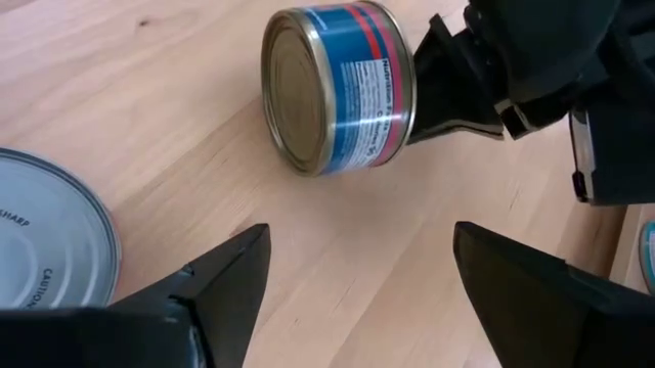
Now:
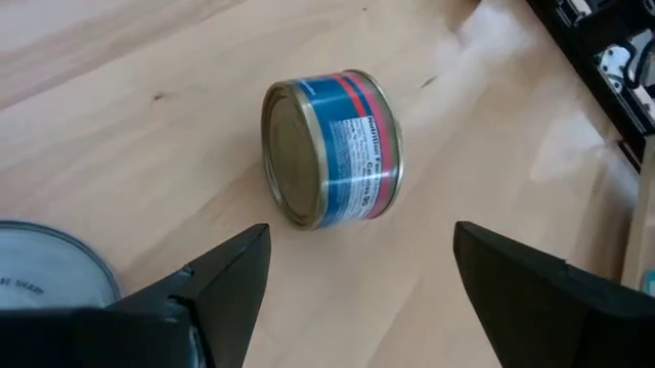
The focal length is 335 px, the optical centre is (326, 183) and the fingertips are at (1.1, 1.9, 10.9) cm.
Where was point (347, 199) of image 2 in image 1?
[353, 148]
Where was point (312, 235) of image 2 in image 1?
[314, 182]
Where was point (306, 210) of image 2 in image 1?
[308, 155]
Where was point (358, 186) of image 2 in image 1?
[366, 135]
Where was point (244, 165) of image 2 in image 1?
[242, 100]
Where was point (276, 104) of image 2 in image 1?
[280, 36]
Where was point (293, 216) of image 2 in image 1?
[293, 160]
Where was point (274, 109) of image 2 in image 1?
[277, 41]
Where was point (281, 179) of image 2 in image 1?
[282, 120]
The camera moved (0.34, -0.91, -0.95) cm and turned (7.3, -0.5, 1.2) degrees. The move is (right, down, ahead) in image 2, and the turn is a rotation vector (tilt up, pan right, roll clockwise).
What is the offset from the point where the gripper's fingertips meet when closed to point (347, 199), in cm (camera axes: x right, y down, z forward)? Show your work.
Same point in image 1: (353, 148)
Lens distortion: small
Corrected for the turn = (353, 148) rotated by (-7.3, 0.5, -1.2) degrees = (356, 190)
Disparity in x = 356 - 347 = 9 px, too small to triangulate
Estimated depth ≈ 16.2 cm
Right of the camera = (x - centre x) · depth / focal length = (347 - 326) · 16.2 / 335 = 1.0 cm
Down from the camera = (y - centre y) · depth / focal length = (199 - 183) · 16.2 / 335 = 0.8 cm
Offset = (right, down, depth) - fingertips = (1.0, 0.8, 16.2) - (1.1, 1.9, 10.9) = (-0.1, -1.1, 5.3) cm
Between the fingers? no
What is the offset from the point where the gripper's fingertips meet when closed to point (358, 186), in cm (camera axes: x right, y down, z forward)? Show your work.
Same point in image 1: (366, 135)
Lens distortion: small
Corrected for the turn = (366, 135) rotated by (-7.3, 0.5, -1.2) degrees = (368, 177)
Disparity in x = 368 - 358 = 10 px
Pixels from centre = 368 - 326 = 42 px
Depth = (focal length · move right - pixels from centre · move ahead) / disparity = (335 · 0.34 - 42 · (-0.95)) / 10 = (113.9 - (-39.9)) / 10 = 153.8 / 10 = 15.4 cm
Right of the camera = (x - centre x) · depth / focal length = (358 - 326) · 15.4 / 335 = 1.5 cm
Down from the camera = (y - centre y) · depth / focal length = (186 - 183) · 15.4 / 335 = 0.1 cm
Offset = (right, down, depth) - fingertips = (1.5, 0.1, 15.4) - (1.1, 1.9, 10.9) = (0.4, -1.8, 4.5) cm
Between the fingers? no
